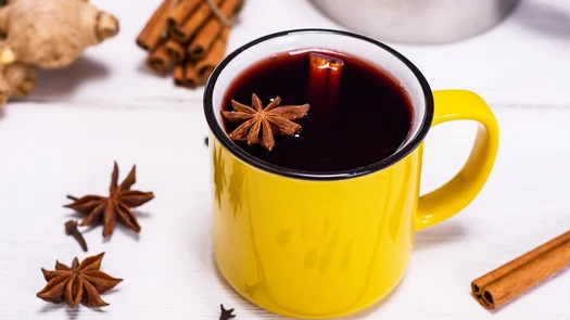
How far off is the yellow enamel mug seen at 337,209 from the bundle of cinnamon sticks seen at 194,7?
185mm
